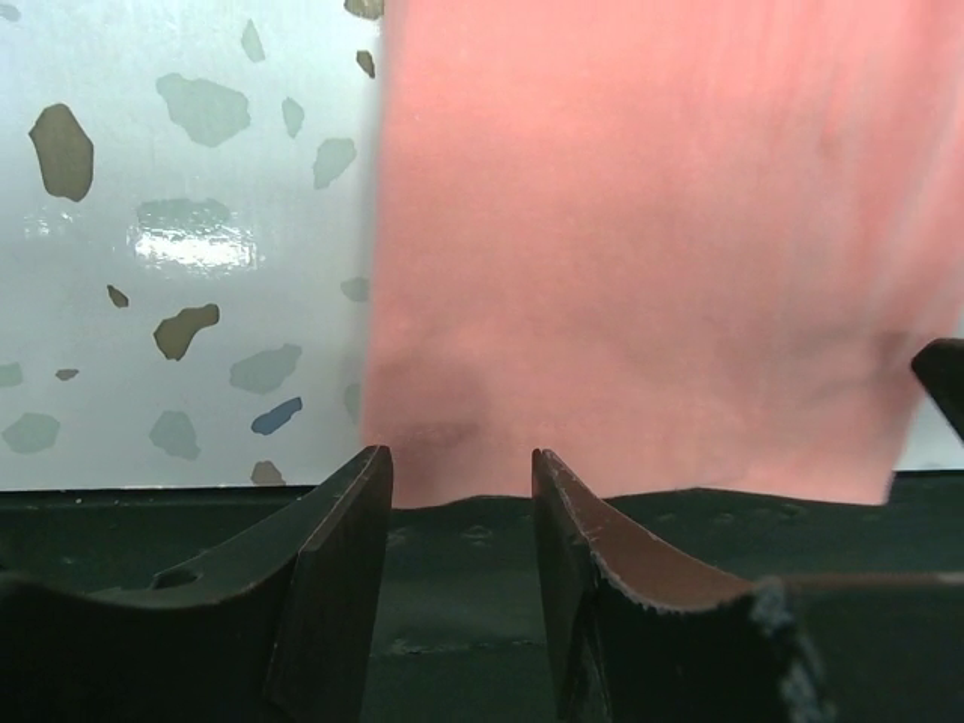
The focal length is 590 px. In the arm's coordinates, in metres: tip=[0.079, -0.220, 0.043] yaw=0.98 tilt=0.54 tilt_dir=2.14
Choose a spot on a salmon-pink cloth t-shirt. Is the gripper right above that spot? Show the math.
Salmon-pink cloth t-shirt: at (671, 247)
Where the gripper would land: (443, 424)
Gap right in the picture: about 0.066 m
Gap up in the picture: about 0.049 m
Picture right, in the arm's axes = (cos(yaw), sin(yaw)) = (cos(0.98), sin(0.98)) = (0.557, 0.830)
Picture up, in the arm's axes = (-sin(yaw), cos(yaw)) = (-0.830, 0.557)
Move = gap right * picture right + gap up * picture up = 0.066 * (0.557, 0.830) + 0.049 * (-0.830, 0.557) = (-0.004, 0.082) m
New position = tip + move = (0.079, -0.220) + (-0.004, 0.082) = (0.075, -0.138) m
Length of the move = sqrt((-0.004)^2 + 0.082^2) = 0.082 m
Lined up (within 0.02 m)? 0.082 >= 0.02, so no
